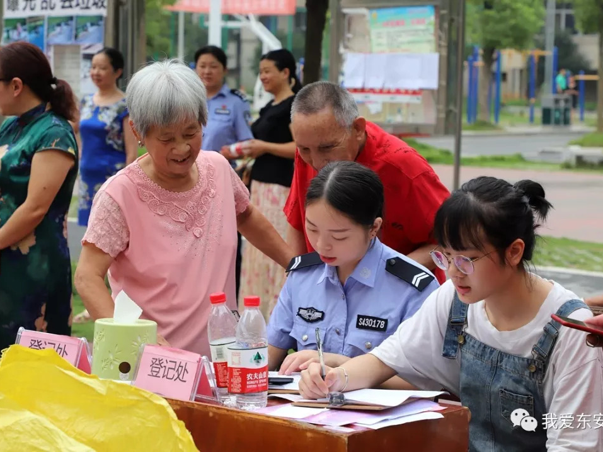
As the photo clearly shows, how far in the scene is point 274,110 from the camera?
5.94m

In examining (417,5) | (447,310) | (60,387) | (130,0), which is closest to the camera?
(60,387)

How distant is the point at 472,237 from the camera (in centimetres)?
221

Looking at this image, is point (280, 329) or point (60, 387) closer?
point (60, 387)

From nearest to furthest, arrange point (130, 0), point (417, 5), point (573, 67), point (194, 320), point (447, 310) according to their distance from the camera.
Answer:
point (447, 310)
point (194, 320)
point (417, 5)
point (130, 0)
point (573, 67)

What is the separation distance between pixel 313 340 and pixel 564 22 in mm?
41777

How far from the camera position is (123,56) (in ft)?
23.7

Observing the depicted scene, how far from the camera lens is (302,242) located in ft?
11.5

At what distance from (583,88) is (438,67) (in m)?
29.3

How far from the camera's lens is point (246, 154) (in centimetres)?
585

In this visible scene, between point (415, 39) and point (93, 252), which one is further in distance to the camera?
point (415, 39)

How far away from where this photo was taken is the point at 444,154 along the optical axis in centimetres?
1906

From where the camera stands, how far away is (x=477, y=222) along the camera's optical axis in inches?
87.3

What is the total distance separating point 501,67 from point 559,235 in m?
32.5

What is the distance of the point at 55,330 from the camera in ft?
13.3

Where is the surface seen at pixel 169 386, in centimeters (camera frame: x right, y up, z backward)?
(-29, -36, -213)

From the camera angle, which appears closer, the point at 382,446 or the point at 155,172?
the point at 382,446

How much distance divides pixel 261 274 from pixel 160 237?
3.01m

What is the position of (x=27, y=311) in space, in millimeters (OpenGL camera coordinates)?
(-1140, -358, -3953)

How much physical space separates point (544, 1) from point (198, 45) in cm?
1349

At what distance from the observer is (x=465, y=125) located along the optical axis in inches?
1134

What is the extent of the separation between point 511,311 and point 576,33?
40028 millimetres

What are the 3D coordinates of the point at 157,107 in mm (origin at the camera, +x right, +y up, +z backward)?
(-403, 330, -2660)
